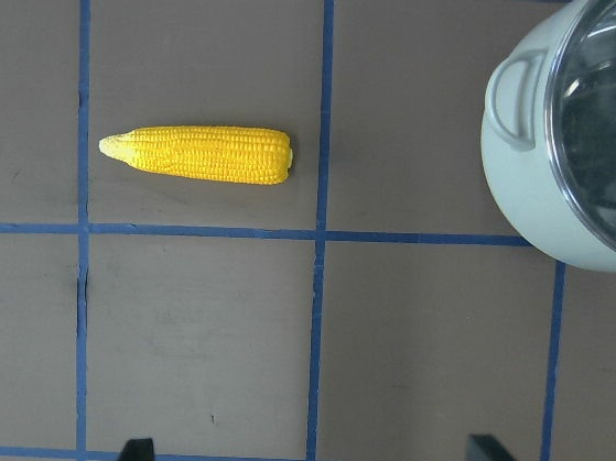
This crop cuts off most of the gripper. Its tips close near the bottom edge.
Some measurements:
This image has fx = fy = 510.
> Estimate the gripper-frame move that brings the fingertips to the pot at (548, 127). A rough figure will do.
right 19 cm; up 14 cm; forward 22 cm
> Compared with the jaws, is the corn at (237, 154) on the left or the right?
left
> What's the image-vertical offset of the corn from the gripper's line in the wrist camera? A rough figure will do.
up 13 cm
